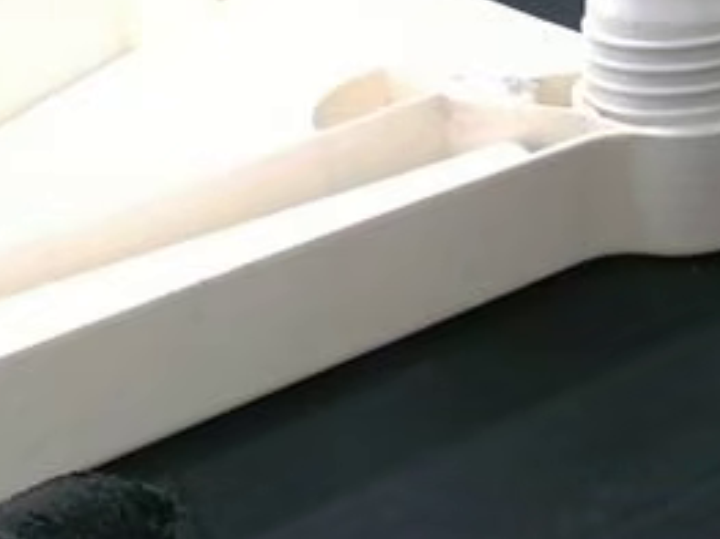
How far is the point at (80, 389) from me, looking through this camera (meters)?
I'd estimate 0.229 m.
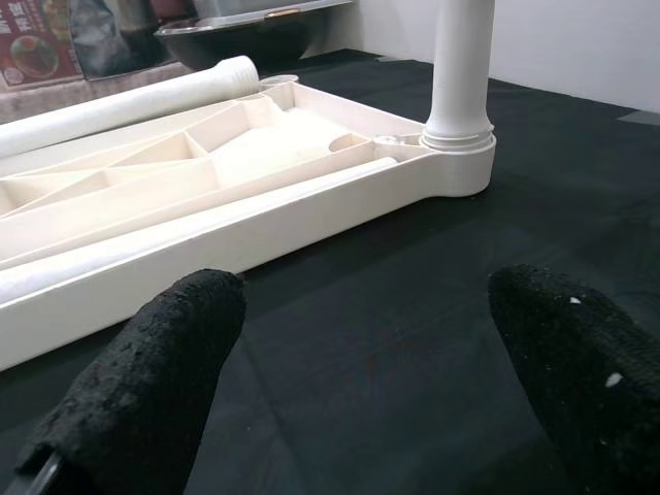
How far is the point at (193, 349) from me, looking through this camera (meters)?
I'd estimate 0.074 m.
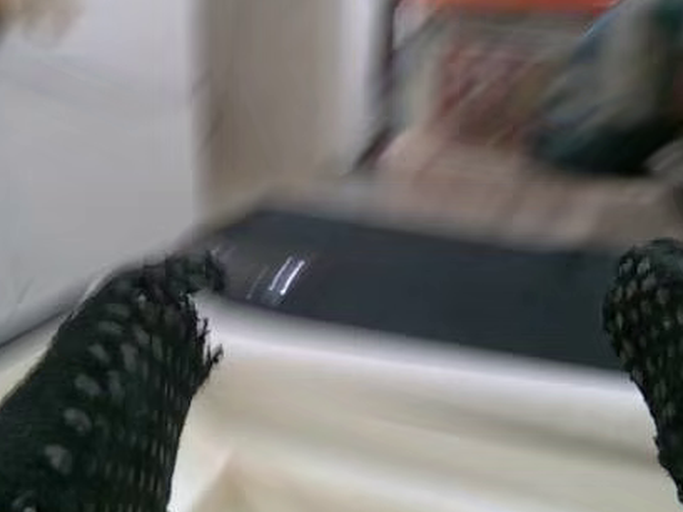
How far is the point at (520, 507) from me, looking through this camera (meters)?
I'd estimate 0.310 m.
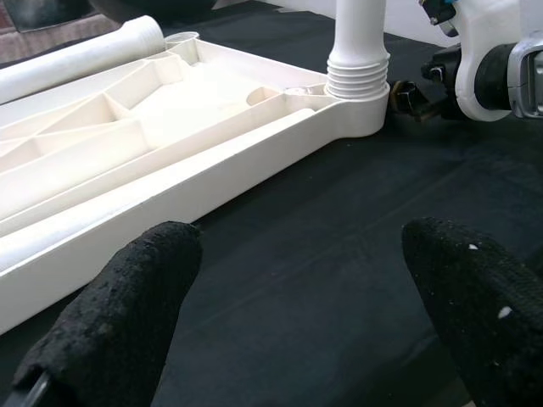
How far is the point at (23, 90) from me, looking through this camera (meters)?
I'd estimate 0.368 m.
